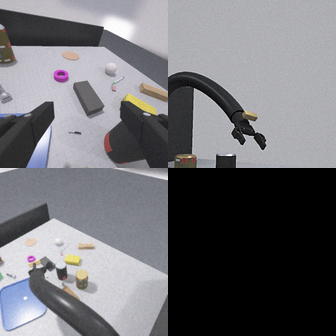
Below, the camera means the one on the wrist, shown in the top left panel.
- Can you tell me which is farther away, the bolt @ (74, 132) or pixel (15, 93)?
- My answer is pixel (15, 93).
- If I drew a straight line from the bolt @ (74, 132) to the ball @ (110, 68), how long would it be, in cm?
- About 31.3 cm, straight-line.
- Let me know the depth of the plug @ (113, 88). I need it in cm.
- 35.7 cm from the camera.
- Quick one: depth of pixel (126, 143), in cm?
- Somewhere near 13.7 cm.
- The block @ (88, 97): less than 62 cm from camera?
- Yes
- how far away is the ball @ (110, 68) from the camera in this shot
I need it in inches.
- The camera is 16.0 in from the ball @ (110, 68).
